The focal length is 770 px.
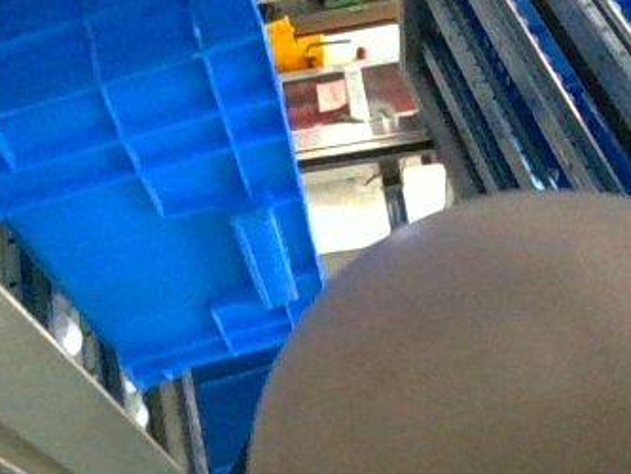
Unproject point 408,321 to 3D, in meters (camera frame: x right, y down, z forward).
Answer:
(0.009, 0.008, 0.072)

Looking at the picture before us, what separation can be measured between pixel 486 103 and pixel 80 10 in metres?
0.912

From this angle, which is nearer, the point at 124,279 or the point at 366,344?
the point at 366,344

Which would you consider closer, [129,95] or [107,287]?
[129,95]

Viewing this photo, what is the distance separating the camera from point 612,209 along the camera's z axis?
0.076 metres

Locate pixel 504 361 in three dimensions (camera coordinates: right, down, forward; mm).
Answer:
(16, 11, 66)

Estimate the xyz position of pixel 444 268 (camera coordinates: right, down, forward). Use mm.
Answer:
(12, 3, 74)

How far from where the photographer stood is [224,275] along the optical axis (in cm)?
47.4

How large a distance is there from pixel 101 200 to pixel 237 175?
75 millimetres

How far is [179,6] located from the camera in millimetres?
363

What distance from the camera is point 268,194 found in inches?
16.48

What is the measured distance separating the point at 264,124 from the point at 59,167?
0.105m

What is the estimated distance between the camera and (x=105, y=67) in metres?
0.347

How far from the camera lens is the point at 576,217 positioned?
0.246ft

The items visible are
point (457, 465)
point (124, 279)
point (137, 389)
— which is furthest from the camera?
point (137, 389)

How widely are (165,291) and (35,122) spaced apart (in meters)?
0.157

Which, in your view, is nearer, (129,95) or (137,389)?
(129,95)

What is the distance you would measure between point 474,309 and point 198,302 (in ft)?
1.419

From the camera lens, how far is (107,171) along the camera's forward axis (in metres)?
0.383

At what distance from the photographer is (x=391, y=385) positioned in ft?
0.227

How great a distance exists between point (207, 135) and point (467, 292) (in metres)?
0.325

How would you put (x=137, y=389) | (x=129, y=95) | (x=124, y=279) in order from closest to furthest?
1. (x=129, y=95)
2. (x=124, y=279)
3. (x=137, y=389)

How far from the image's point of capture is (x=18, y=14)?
1.222 feet
